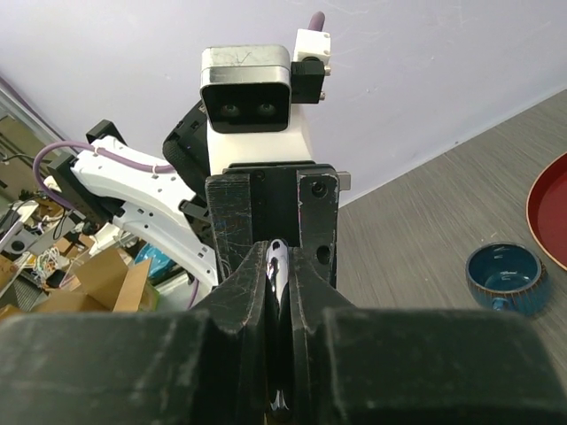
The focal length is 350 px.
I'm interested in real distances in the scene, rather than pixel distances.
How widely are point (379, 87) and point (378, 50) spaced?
0.070 metres

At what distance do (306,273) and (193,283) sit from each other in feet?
2.704

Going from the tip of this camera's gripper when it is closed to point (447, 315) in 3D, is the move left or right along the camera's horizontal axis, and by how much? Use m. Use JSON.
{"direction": "right", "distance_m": 0.019}

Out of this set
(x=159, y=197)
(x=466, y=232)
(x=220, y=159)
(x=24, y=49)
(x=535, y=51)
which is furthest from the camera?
(x=535, y=51)

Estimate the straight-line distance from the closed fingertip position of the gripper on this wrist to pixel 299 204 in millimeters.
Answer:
36

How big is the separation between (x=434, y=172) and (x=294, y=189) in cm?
57.1

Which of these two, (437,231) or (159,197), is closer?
(159,197)

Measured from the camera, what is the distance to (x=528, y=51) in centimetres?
66.4

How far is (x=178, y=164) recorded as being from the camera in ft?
0.860

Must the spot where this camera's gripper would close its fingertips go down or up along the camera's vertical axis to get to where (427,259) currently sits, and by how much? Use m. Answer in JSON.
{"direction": "down", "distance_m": 0.058}

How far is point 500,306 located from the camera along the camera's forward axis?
15.12 inches

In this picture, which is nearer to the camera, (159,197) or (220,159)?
(220,159)

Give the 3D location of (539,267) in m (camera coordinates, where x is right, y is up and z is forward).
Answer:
(0.283, -0.062, 0.381)

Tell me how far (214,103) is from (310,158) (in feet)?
0.199

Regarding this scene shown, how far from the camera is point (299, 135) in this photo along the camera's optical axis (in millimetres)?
193

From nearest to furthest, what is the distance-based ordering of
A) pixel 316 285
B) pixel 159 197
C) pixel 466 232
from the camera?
pixel 316 285 < pixel 159 197 < pixel 466 232

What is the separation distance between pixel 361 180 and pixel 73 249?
367.8 cm

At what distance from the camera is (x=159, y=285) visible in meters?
0.976

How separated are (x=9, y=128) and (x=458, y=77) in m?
0.925

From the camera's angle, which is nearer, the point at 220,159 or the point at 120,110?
the point at 220,159

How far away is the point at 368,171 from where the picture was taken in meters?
0.800

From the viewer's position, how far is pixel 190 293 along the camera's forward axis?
0.859 meters

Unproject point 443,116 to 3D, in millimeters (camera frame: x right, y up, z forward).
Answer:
(337, 203, 732)

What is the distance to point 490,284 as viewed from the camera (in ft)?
1.476

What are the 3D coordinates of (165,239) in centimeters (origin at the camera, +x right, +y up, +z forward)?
(-16.7, -3.8, 48.5)

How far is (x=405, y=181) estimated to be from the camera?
0.707 metres

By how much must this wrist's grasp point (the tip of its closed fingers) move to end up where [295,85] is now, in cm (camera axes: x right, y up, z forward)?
(0.8, 8.0, 1.9)
